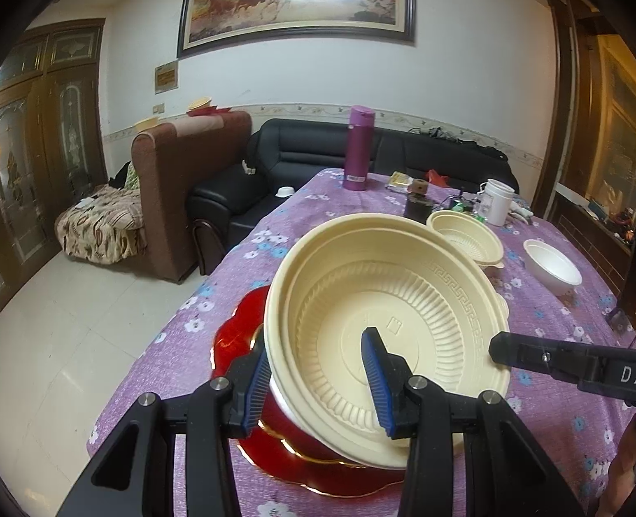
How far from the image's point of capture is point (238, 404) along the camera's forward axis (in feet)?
0.230

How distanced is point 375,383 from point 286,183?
1583 millimetres

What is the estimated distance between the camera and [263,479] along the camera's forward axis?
121 mm

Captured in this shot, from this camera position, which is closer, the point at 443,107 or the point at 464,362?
the point at 464,362

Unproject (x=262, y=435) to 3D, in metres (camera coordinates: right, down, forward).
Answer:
(-0.035, 0.110, 0.127)

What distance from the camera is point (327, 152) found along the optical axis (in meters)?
1.541

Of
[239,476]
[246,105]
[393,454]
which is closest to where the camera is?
[393,454]

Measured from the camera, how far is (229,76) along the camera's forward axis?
1.551m

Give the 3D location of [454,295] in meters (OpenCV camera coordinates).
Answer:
(0.096, 0.025, 0.159)

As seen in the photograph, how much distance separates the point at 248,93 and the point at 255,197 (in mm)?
975

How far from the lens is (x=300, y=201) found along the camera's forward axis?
517 mm

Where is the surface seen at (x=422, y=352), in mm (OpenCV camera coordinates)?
(69, 62, 150)

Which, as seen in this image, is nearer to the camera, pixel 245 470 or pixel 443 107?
pixel 245 470

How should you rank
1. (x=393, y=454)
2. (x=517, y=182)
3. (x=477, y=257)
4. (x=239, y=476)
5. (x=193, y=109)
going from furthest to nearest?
(x=517, y=182), (x=193, y=109), (x=477, y=257), (x=239, y=476), (x=393, y=454)

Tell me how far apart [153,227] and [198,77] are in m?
1.437

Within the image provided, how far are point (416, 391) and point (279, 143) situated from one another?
1726mm

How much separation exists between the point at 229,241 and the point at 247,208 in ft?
0.691

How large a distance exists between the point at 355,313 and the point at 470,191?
158.5 centimetres

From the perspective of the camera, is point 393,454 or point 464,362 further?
point 464,362

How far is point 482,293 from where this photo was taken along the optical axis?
0.474 ft

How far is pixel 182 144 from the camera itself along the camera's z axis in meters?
1.084

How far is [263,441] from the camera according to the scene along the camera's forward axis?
0.123 metres

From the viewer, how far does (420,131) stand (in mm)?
1543
